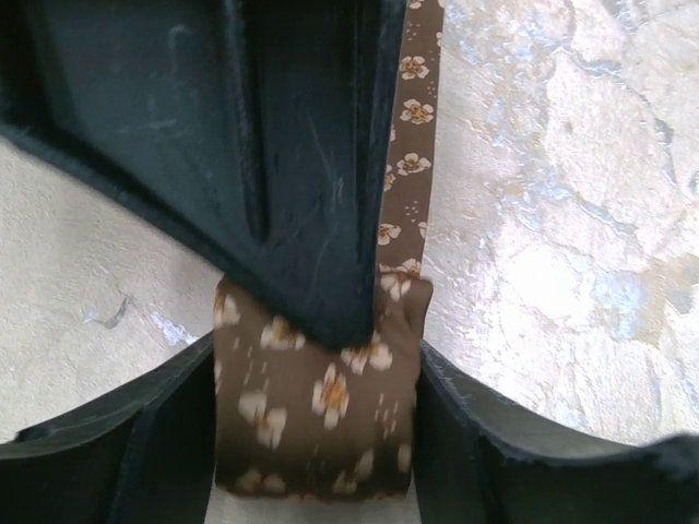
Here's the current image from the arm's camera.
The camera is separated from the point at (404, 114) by 6.4 in.
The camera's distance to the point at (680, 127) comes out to 7.1 in.
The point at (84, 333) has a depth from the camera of 5.9 in.
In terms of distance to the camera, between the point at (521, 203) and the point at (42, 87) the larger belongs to the point at (521, 203).
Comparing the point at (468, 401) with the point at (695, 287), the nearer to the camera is the point at (468, 401).
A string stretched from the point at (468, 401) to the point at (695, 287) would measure 5.0 in.
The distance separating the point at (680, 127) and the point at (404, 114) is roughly 4.3 in.
